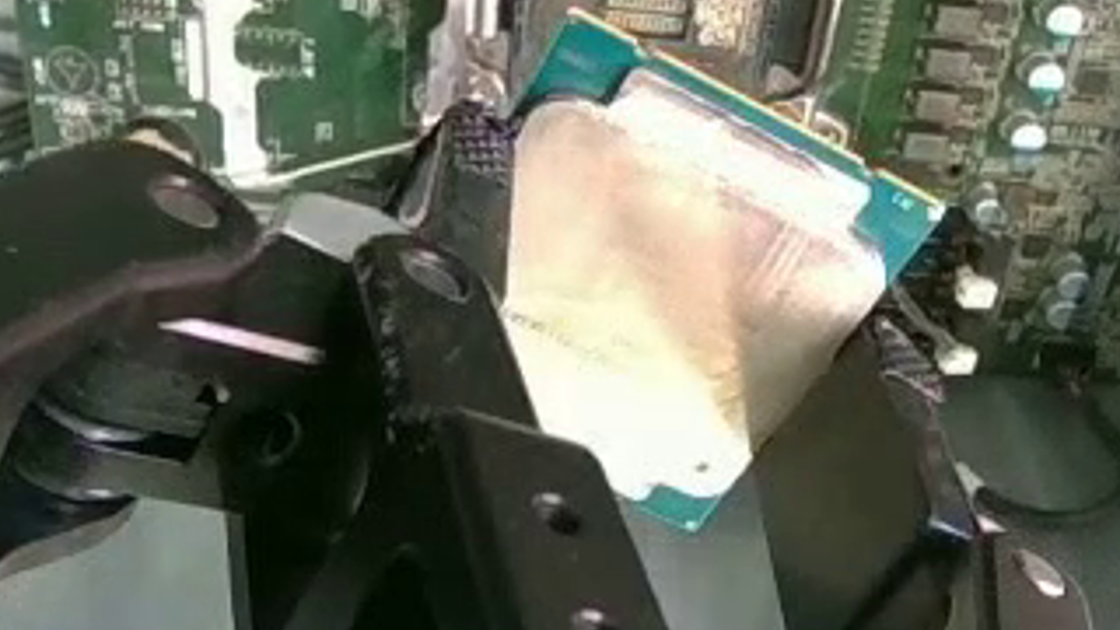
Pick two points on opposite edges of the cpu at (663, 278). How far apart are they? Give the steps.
Physical span: about 3.8 cm
Edge pixels: (507, 185), (819, 372)
Span in the image = sqrt((819 - 507)^2 + (372 - 185)^2) = 364 px
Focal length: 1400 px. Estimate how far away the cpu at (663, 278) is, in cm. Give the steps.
Distance from the camera = focal length * physical span / span in the image = 1400 * 3.8 / 364 = 14.6 cm
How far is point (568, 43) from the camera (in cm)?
13.6
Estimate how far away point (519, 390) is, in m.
0.103
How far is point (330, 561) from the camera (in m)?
0.099
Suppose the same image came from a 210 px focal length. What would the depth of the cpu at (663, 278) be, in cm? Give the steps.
Distance from the camera = focal length * physical span / span in the image = 210 * 3.8 / 364 = 2.2 cm
